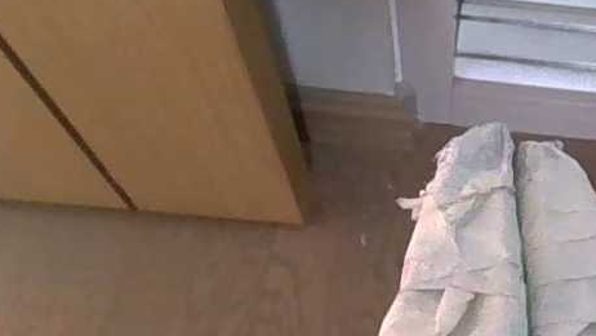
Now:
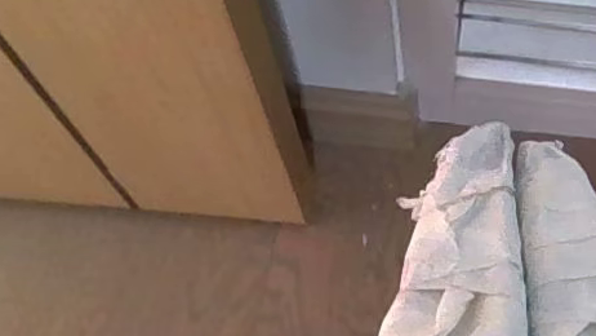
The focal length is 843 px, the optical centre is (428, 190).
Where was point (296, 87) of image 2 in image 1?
[294, 88]
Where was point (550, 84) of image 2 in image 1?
[548, 85]
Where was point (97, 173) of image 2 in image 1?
[96, 174]
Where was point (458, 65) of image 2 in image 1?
[456, 66]
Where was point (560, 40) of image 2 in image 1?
[558, 41]
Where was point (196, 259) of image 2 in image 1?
[195, 259]
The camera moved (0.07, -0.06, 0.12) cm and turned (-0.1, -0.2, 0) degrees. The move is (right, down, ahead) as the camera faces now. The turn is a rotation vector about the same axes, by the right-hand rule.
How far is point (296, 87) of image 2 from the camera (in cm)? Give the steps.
Match in image 1: (294, 88)
Lens distortion: small
With the camera's turn undone = (294, 88) rotated by (0.1, 0.2, 0) degrees = (297, 87)
Disparity in x = 297 - 296 = 1 px, too small to triangulate
Estimated depth ~ 74.4 cm
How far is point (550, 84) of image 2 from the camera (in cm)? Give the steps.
Match in image 1: (548, 85)
Lens distortion: small
With the camera's turn undone = (548, 85) rotated by (0.1, 0.2, 0) degrees = (551, 83)
Disparity in x = 551 - 550 = 1 px, too small to triangulate
Estimated depth ~ 75.7 cm
